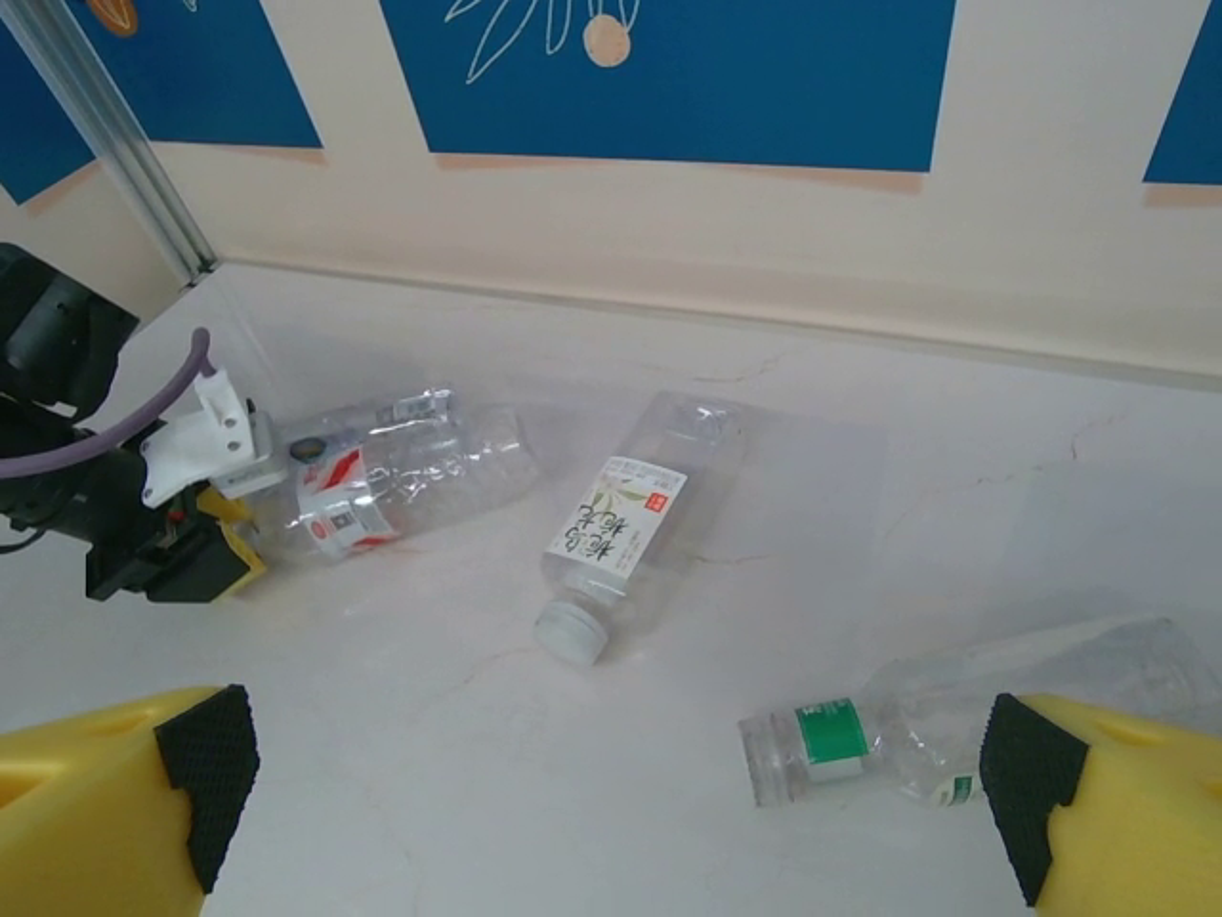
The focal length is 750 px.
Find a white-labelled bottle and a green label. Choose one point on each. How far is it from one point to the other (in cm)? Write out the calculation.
White-labelled bottle: at (617, 558), depth ≈ 42.5 cm
Green label: at (833, 734), depth ≈ 34.0 cm
Offset in the image plane ≈ 11.9 cm
Depth offset = 42.5 - 34.0 = 8.5 cm
Total distance = sqrt(offset in the image plane^2 + depth offset^2) = sqrt(11.9^2 + 8.5^2) = 14.6 cm
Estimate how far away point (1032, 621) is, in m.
0.411
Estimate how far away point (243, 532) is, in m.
0.493
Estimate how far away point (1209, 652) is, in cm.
38.5
